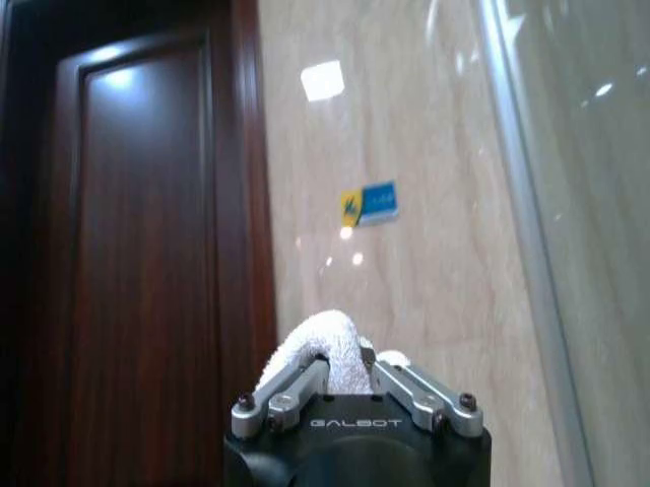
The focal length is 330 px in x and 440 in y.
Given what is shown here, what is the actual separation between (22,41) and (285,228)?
94.3 centimetres

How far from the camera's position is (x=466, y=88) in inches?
28.79

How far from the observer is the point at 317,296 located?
0.714 meters

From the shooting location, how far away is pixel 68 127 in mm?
1008

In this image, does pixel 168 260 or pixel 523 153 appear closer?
pixel 523 153

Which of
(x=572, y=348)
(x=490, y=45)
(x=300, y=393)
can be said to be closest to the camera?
(x=300, y=393)

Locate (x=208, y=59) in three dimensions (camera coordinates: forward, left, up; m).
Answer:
(0.957, 0.346, 0.419)

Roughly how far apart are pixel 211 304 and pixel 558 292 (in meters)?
0.764

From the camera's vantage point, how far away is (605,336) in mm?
596

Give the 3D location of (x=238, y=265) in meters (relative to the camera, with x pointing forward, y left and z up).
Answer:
(0.854, 0.232, -0.027)

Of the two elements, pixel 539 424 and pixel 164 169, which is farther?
pixel 164 169

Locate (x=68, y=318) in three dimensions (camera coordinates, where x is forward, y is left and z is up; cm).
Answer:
(91.2, 71.9, -13.9)

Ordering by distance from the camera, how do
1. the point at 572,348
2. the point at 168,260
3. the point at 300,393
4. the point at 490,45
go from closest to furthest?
the point at 300,393 → the point at 572,348 → the point at 490,45 → the point at 168,260

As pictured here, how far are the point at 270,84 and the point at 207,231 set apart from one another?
33.3cm

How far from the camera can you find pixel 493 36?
0.717 meters

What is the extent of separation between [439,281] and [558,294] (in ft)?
0.682

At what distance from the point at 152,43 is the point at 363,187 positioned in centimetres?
74.1

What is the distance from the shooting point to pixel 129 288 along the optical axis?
0.900 metres

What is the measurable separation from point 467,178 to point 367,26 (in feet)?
1.216

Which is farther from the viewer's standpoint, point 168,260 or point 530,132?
point 168,260

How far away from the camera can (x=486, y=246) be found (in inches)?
26.34

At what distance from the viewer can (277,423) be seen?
0.422 ft

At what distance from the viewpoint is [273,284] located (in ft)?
2.369
